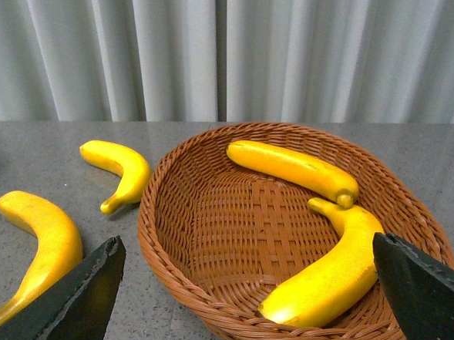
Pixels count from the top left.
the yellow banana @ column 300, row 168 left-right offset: Right by 9.7 cm.
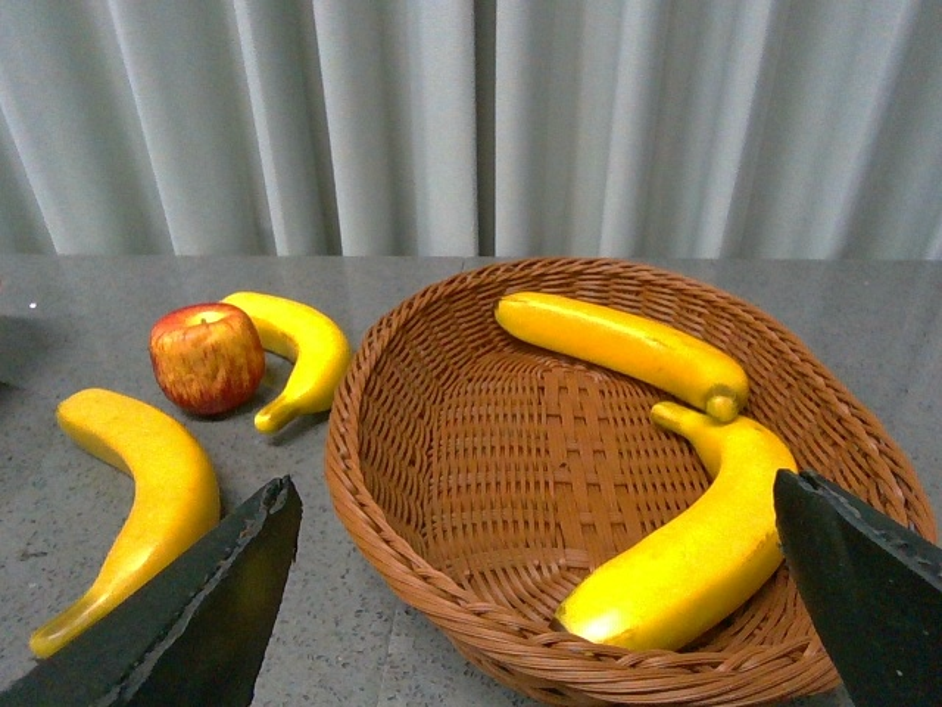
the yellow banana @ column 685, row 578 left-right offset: Right by 7.2 cm.
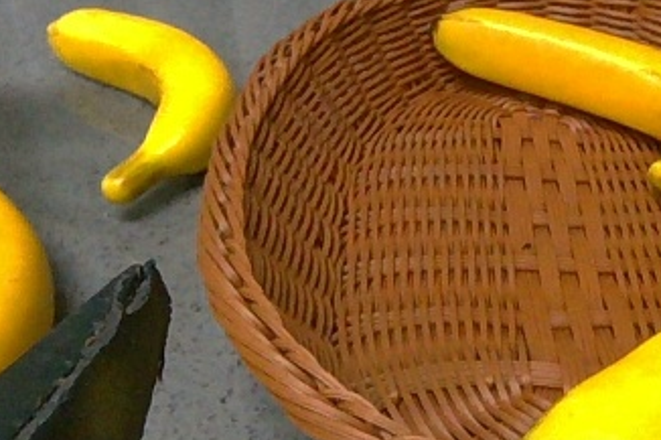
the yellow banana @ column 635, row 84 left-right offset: Right by 9.8 cm.
